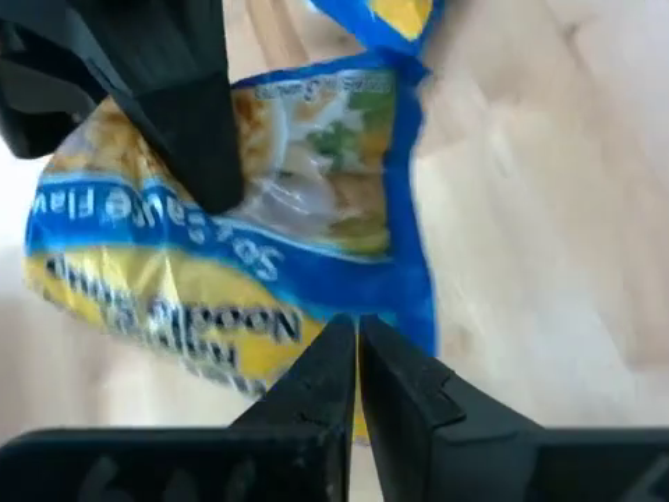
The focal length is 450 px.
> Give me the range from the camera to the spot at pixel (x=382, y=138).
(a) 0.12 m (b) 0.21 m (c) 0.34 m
a
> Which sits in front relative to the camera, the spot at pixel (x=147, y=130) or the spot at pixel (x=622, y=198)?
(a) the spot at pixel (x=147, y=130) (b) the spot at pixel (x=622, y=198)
a
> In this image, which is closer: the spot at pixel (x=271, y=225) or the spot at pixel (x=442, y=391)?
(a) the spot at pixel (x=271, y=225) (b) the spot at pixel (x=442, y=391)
b
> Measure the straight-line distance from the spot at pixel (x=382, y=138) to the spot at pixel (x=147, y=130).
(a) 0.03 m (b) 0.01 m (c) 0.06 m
c
